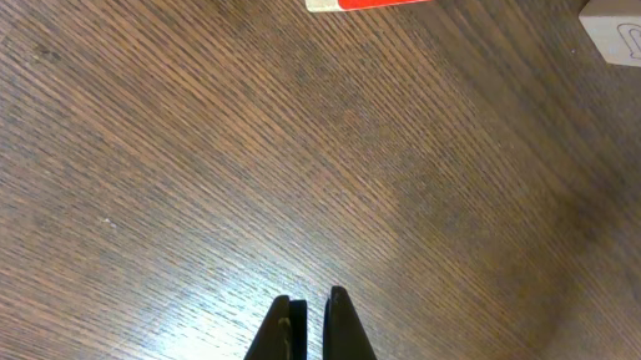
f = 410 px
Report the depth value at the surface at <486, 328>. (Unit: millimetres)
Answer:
216 mm
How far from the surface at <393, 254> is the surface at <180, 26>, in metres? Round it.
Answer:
0.12 m
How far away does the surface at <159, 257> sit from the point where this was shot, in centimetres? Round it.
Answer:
15 cm
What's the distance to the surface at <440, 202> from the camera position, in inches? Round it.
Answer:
7 in
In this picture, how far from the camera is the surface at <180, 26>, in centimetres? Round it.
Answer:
12 cm
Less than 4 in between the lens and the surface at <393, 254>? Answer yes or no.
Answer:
No
